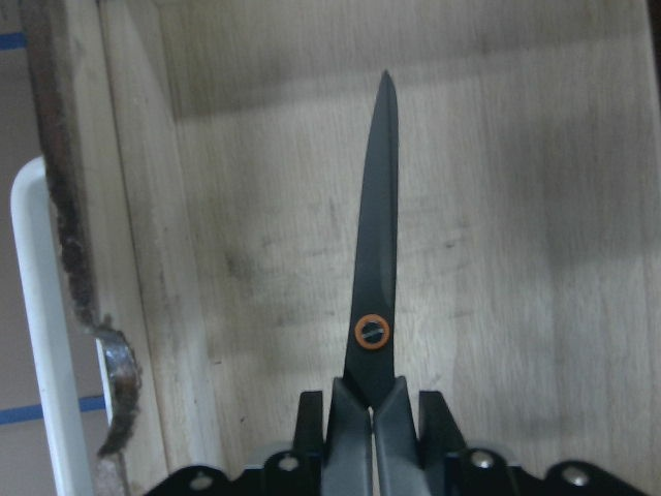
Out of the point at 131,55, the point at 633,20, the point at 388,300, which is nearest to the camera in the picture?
the point at 388,300

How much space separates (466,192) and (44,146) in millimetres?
162

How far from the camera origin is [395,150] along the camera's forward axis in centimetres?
14.6

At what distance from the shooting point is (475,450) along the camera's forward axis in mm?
116

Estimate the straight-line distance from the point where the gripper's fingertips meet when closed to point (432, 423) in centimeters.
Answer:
3.0

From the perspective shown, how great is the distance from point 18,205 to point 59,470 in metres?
0.10

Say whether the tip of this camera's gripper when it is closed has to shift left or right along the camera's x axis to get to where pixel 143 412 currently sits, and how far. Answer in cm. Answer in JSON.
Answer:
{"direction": "left", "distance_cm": 8.1}

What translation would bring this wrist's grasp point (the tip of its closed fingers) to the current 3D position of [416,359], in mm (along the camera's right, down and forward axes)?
(26, -8, 57)

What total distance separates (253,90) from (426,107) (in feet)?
0.25

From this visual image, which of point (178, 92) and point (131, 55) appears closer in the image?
point (131, 55)

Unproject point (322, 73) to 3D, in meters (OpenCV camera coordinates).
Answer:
(-0.005, -0.077, 0.212)

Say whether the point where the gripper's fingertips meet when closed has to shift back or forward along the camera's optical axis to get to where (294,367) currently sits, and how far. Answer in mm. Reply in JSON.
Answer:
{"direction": "forward", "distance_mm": 61}

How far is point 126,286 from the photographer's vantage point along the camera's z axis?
0.559 feet

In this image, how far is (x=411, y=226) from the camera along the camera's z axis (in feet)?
0.70

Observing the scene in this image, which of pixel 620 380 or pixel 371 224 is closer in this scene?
pixel 371 224

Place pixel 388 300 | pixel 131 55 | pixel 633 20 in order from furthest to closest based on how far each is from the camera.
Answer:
pixel 633 20 > pixel 131 55 > pixel 388 300

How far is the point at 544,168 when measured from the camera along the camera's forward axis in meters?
0.21

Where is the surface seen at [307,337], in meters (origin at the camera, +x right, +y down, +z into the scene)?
(-0.013, 0.041, 0.220)

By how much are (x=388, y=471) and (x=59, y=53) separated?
0.16 metres

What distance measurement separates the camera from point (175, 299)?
19.1 centimetres

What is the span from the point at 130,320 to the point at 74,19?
0.342 feet

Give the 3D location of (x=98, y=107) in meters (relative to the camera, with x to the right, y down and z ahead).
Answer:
(-0.083, -0.049, 0.167)

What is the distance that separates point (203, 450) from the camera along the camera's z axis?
0.670 feet

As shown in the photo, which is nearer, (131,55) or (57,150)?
(57,150)

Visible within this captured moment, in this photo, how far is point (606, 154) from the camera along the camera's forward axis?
0.21 meters

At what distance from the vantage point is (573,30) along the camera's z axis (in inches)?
8.14

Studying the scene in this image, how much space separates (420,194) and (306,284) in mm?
66
